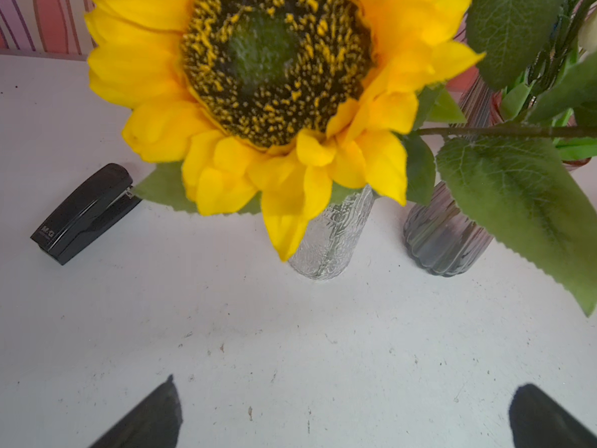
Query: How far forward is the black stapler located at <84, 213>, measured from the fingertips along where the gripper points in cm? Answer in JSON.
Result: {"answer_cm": 23.5}
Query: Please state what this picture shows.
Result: The picture shows a white surface, viewed from above, with a large yellow sunflower, vases, green leaves and a black stapler.
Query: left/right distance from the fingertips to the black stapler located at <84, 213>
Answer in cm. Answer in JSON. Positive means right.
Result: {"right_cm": -25.7}
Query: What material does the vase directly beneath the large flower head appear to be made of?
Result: Clear, textured glass or plastic
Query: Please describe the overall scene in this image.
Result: A large yellow sunflower with a dark centre fills much of the upper part of the view, above a white surface marked with small dark specks. A black stapler lies to the left, while vases and green leaves are visible beneath and to the right of the flower. Two dark, blurred gripper tips appear along the lower edge, and a pink patterned area is visible in the upper left corner.
